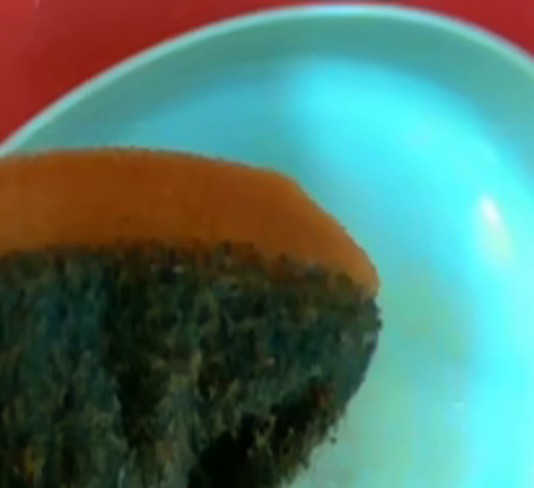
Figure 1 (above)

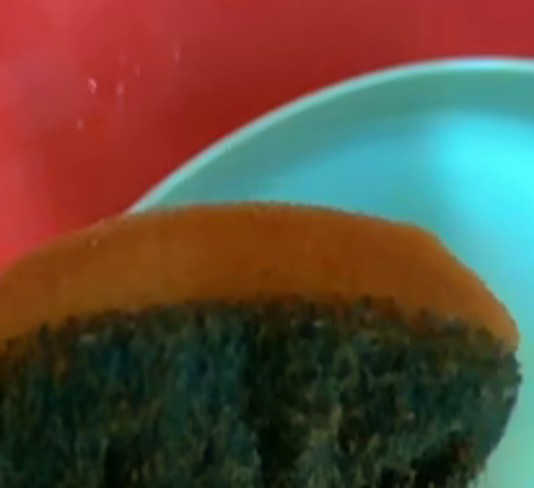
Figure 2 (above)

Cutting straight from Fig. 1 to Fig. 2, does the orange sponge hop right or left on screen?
right
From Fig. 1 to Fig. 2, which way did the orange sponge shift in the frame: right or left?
right
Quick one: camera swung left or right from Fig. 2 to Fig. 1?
right
